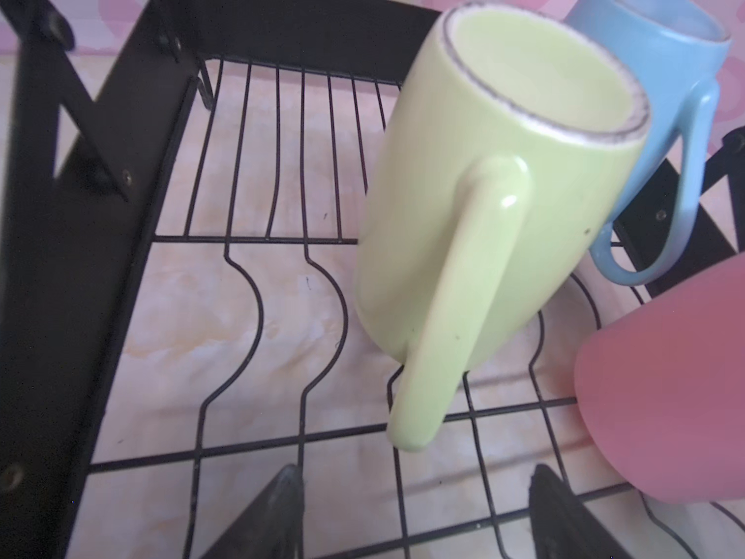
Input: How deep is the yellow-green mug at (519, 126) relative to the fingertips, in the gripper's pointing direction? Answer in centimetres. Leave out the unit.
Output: 1.4
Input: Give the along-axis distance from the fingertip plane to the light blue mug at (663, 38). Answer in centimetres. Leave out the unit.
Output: 8.4
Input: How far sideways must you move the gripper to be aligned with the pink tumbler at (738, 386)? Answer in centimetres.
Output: 9.9 to the right
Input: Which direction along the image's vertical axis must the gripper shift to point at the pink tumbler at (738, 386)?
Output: up
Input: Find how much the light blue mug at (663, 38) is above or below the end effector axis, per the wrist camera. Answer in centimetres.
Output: 11.2 up
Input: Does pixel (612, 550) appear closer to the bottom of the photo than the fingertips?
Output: yes
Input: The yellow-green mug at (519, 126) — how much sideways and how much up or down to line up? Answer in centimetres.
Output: 2.2 to the right, 8.6 up
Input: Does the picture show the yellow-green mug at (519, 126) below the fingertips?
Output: no
